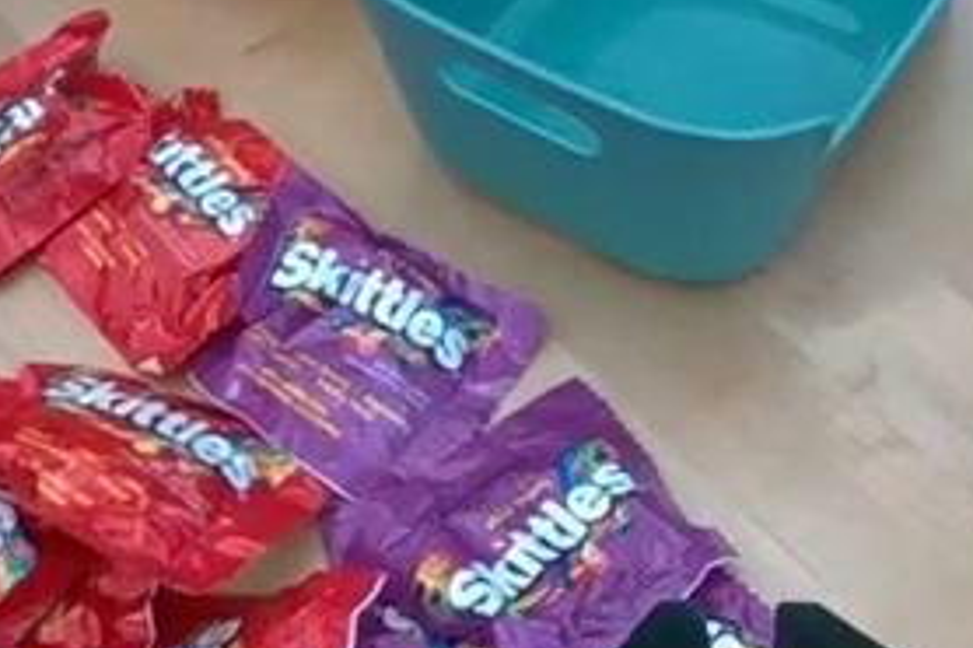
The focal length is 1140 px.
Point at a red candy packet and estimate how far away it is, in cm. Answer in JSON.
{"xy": [145, 260], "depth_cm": 31.6}
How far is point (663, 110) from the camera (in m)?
0.347
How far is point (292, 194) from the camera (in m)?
0.314
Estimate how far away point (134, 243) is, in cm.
31.8
